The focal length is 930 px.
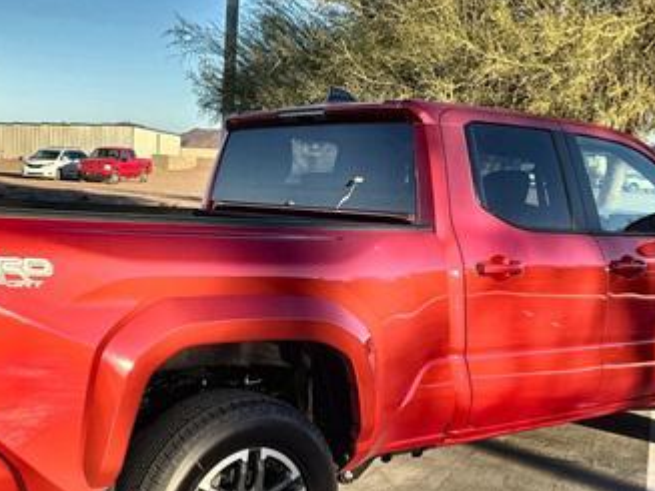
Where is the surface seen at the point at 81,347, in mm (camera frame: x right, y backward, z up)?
(-719, -2657, -298)

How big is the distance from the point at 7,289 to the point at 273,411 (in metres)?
1.03

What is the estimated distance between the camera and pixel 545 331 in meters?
4.15

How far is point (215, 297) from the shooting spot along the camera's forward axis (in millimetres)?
2989

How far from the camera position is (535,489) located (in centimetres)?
481

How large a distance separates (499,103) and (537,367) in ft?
25.8

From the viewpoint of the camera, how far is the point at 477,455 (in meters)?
5.36

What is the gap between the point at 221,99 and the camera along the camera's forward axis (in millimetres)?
15690

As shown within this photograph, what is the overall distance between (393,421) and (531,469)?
186 cm

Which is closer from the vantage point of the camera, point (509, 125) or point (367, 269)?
point (367, 269)

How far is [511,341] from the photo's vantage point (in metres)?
4.01

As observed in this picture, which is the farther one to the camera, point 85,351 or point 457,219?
point 457,219

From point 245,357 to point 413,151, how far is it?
1215 millimetres

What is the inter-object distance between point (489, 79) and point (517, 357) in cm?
757

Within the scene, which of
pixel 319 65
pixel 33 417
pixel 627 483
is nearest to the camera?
pixel 33 417

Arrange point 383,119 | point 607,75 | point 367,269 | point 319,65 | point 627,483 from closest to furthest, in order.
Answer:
point 367,269 → point 383,119 → point 627,483 → point 607,75 → point 319,65

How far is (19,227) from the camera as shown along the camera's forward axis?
258 centimetres

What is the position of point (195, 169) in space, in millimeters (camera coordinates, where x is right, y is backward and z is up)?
(-11199, -78475, 6378)

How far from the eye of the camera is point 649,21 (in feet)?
35.4

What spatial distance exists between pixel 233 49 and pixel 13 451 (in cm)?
1174

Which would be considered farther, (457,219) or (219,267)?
(457,219)

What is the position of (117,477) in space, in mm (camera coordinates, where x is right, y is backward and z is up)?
(-666, -2867, -736)

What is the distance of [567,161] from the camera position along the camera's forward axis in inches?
177
